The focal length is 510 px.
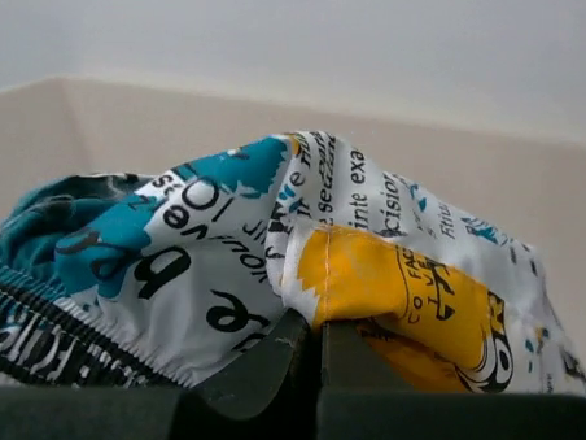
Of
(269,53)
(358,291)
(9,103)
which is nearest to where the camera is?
(358,291)

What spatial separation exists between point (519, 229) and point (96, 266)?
1.498ft

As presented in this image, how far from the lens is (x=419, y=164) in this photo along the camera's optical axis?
0.521 m

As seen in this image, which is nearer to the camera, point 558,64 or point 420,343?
point 420,343

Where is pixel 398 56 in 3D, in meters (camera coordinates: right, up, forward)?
(0.110, 0.169, 0.523)

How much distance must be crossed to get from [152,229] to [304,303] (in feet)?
0.126

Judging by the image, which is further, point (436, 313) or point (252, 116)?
point (252, 116)

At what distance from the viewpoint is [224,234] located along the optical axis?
126 millimetres

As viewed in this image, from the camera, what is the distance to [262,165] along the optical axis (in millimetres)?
132

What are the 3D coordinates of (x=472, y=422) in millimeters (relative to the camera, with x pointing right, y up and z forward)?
(12, -13, 32)

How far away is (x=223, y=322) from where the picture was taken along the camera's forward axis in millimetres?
123

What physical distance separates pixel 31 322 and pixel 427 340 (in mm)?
88

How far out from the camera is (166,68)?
71.7 cm

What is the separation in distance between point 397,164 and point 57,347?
0.464 meters

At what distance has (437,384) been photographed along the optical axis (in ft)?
0.396

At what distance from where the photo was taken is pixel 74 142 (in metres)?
0.892

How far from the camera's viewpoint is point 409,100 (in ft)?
1.760

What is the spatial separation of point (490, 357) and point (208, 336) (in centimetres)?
7.0

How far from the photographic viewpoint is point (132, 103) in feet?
2.467

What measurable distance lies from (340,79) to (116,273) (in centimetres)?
49.6

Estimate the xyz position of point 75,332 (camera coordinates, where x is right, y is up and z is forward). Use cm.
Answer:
(-4.7, -2.5, 11.4)

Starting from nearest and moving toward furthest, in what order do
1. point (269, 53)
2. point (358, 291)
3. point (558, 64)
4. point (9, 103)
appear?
point (358, 291) → point (558, 64) → point (269, 53) → point (9, 103)

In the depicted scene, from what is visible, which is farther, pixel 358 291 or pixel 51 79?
pixel 51 79
